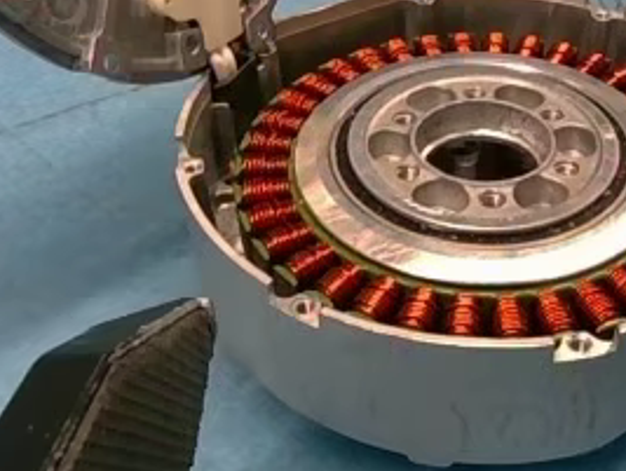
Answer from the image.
Would the point at (x=270, y=308) be more than 160 millimetres from the camera in this shot? (yes/no)

no

Would the point at (x=127, y=66) be more than 200 millimetres from the camera in this shot? (yes/no)

no

Would the point at (x=380, y=401) be more than 90 millimetres from the camera in this shot? (yes/no)

yes

Would the point at (x=12, y=437) be more than 110 millimetres from the camera in this shot? (yes/no)

no

Would the point at (x=470, y=167) be more than 360 millimetres from the camera in this shot? (yes/no)

no

Would the point at (x=533, y=272) be more than 80 millimetres from the camera in this shot? (yes/no)

yes

Report the point-to-point distance between the point at (x=12, y=437) and the point at (x=392, y=3). I need it in millimetres. Roughly is fine. Say it as you would aloud.

one hundred nineteen millimetres

